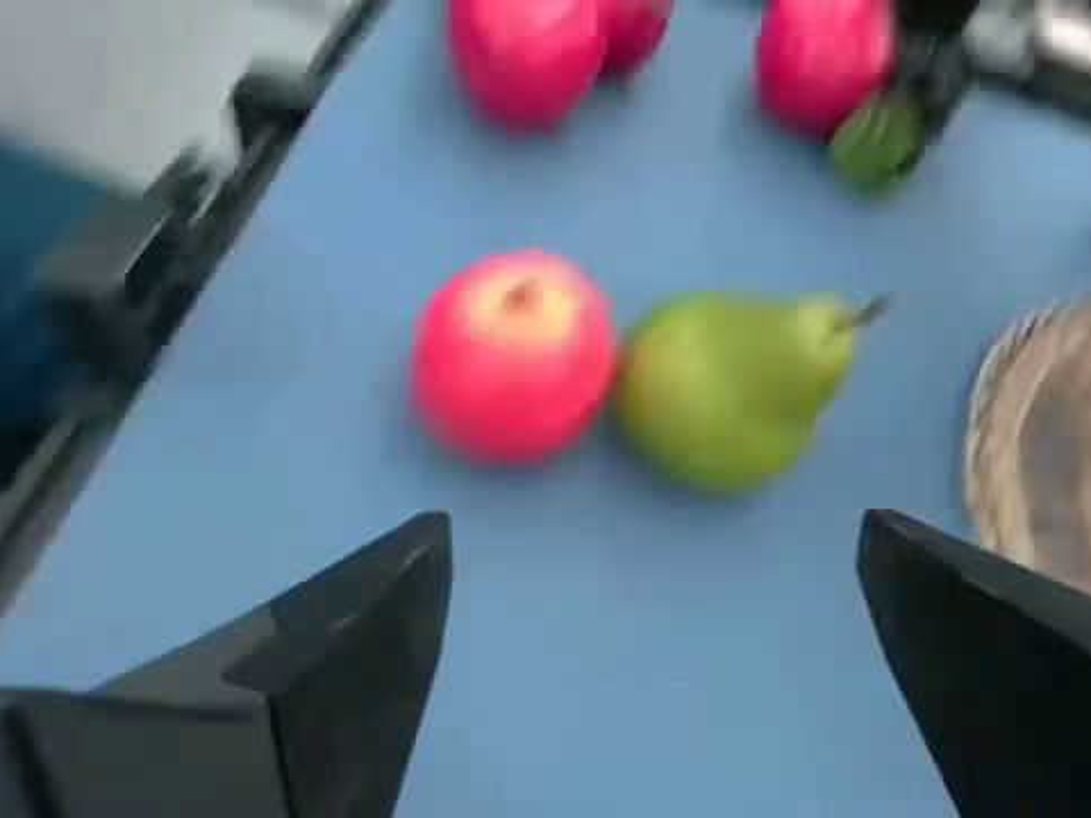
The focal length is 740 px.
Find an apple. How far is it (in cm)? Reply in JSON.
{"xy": [514, 353], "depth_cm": 24.0}
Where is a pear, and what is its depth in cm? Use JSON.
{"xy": [735, 389], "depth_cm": 24.4}
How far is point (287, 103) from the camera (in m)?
0.35
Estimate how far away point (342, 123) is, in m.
0.36
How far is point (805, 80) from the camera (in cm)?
40.8
